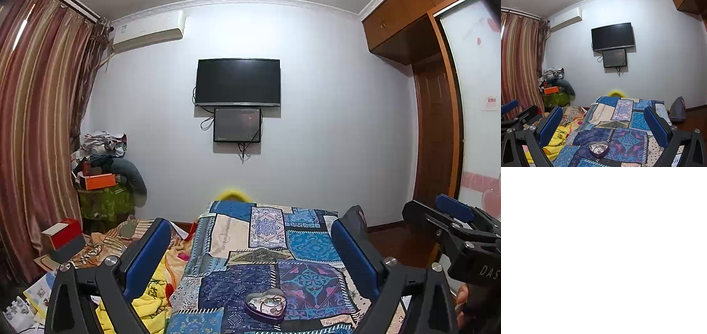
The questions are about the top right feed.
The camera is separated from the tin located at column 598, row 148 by 39 cm.
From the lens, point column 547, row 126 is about 8 cm away.
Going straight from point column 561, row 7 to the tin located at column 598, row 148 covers 262 cm.
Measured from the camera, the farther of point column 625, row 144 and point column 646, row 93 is point column 646, row 93.
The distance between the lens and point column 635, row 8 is 132 cm.
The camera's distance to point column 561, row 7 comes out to 161 cm.
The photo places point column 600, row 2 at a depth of 147 cm.
